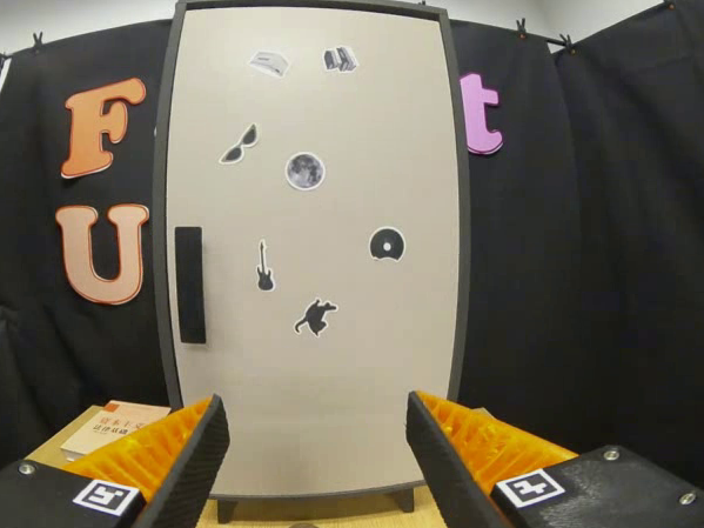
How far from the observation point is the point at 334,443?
1.452 ft

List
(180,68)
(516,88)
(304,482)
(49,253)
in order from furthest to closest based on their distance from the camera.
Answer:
(516,88) > (49,253) > (304,482) > (180,68)

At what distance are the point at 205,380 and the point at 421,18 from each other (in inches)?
22.85

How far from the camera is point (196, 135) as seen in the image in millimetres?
368

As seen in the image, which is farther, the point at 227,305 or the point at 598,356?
the point at 598,356

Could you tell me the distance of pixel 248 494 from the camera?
434 millimetres

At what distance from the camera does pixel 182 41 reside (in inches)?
13.69

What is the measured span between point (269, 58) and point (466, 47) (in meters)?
0.923

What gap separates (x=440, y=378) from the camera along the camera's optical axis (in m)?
0.454

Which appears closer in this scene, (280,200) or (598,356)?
(280,200)

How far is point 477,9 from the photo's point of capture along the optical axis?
1.033 meters

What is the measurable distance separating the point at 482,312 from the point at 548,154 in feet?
1.907

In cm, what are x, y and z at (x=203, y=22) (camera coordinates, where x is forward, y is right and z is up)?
(34.9, -16.9, 33.0)

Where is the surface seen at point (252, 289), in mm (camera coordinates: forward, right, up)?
(400, -106, -32)

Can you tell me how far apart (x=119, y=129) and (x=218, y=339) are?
0.795m

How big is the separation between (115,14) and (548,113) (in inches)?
55.81

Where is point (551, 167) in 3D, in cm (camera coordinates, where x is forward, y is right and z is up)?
(102.0, 61.1, 31.9)

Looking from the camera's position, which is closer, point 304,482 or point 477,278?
point 304,482

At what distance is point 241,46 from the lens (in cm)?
36.4

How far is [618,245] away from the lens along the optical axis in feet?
2.831

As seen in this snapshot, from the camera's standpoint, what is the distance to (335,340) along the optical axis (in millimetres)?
425

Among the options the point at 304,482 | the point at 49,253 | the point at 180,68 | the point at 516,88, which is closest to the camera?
the point at 180,68

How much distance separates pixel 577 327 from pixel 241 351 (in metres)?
0.988
